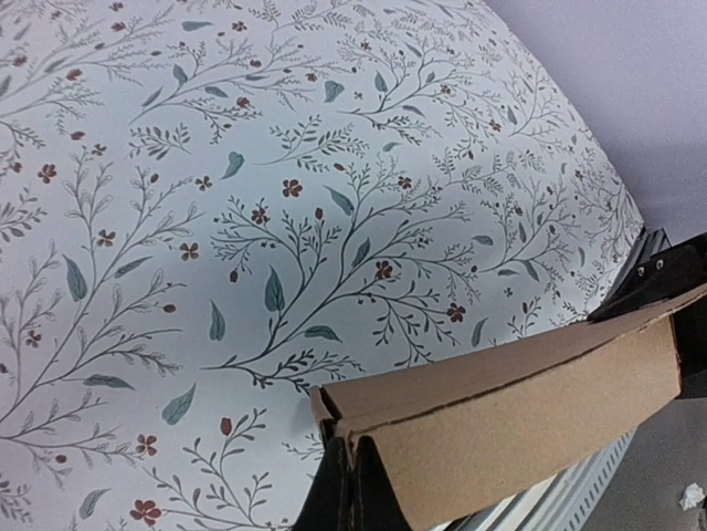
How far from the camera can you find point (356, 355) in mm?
265

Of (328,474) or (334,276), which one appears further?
(334,276)

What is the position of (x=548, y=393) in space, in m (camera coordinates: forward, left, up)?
(0.122, -0.075, -0.050)

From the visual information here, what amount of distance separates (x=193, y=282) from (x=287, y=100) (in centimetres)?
18.3

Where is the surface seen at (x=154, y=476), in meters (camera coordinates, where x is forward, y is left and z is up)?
(0.189, 0.123, -0.136)

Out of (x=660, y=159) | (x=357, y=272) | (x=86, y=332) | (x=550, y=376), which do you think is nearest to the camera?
(x=550, y=376)

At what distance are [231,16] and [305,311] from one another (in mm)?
317

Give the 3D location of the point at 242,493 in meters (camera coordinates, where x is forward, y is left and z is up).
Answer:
(0.205, 0.069, -0.151)

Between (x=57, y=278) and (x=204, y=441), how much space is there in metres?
0.148

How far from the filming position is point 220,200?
26.4 centimetres

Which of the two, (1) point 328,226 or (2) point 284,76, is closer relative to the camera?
(1) point 328,226

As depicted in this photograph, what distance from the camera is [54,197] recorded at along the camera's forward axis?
8.52 inches

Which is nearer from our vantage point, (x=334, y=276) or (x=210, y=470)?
(x=210, y=470)

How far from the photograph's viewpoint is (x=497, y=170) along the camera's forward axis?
1.275 feet

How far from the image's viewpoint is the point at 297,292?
10.40 inches

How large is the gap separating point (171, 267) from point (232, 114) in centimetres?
14.0

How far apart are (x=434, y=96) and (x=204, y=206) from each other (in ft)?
0.924

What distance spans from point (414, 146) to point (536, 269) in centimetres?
17.9

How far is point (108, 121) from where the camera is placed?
249 millimetres

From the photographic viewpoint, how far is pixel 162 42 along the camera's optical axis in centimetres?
29.0

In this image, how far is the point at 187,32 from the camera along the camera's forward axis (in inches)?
11.94

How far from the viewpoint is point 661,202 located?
0.507 metres

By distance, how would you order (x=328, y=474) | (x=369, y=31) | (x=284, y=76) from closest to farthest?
(x=328, y=474), (x=284, y=76), (x=369, y=31)
